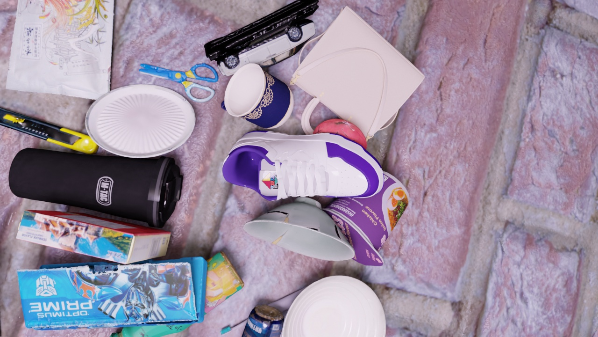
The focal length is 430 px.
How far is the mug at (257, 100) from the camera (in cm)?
69.2
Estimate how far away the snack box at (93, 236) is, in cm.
58.6
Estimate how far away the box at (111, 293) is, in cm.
58.8
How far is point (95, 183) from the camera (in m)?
0.576
